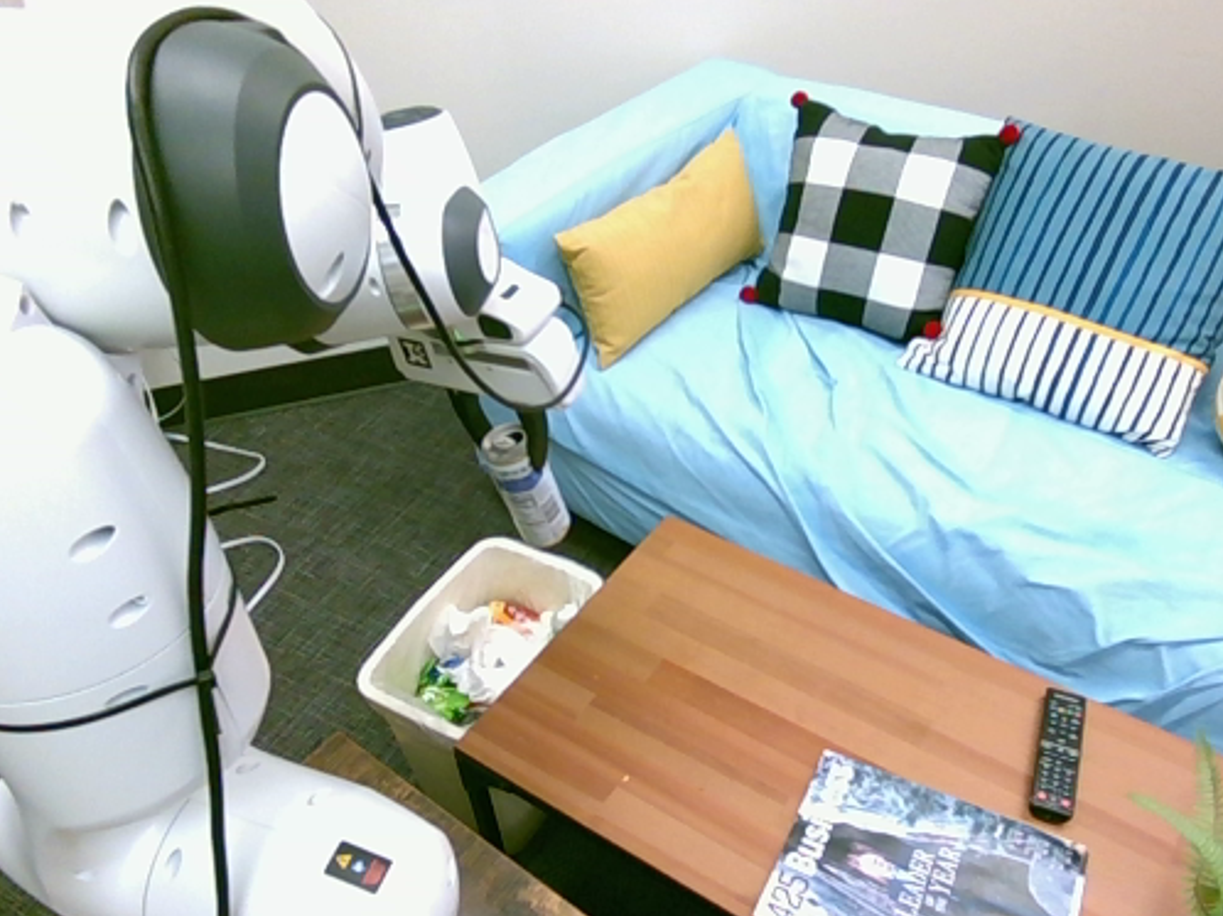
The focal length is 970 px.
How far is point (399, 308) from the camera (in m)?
0.705
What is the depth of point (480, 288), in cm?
71.4
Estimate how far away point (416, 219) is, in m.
0.689
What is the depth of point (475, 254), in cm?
70.1
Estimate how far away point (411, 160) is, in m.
0.709
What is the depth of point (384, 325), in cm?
71.8
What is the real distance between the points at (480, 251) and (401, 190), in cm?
7.1
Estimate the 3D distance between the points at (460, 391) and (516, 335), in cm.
15.2
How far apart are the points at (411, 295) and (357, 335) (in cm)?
5.8
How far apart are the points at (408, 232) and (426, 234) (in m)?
0.013
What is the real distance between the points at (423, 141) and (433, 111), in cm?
3.6
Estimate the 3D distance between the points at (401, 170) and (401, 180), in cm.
0.8
